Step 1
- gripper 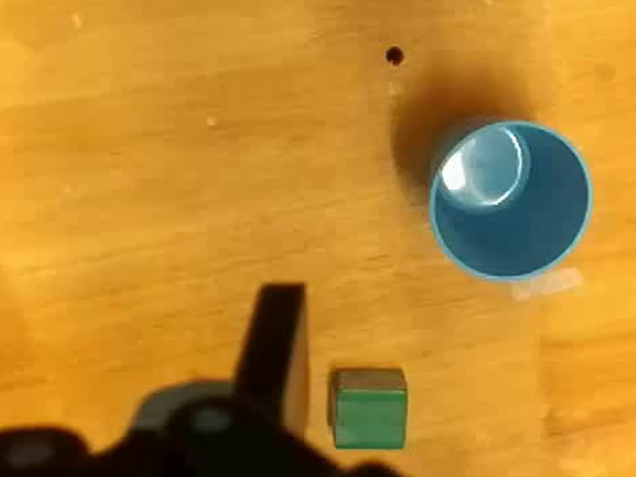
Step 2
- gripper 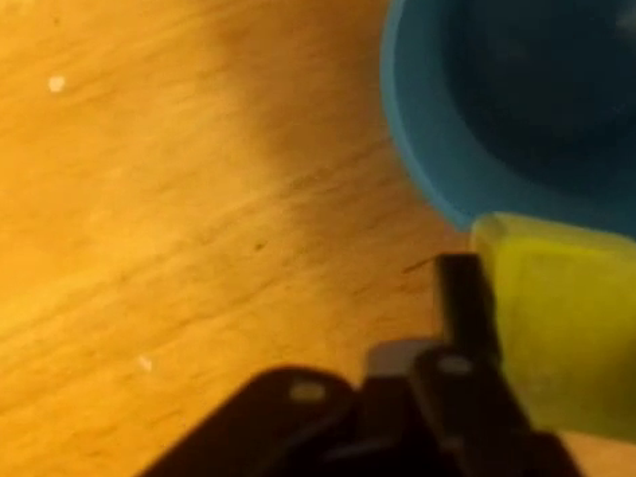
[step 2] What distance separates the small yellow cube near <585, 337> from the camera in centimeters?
15.1 cm
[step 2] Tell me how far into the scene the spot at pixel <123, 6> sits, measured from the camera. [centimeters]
33.2 cm
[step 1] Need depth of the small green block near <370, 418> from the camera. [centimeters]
60.0 cm
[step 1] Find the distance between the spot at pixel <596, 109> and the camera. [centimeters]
57.1 cm
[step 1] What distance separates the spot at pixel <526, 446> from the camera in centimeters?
62.8 cm
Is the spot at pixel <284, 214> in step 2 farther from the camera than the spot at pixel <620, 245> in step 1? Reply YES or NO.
NO
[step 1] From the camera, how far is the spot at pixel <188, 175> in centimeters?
58.2 cm
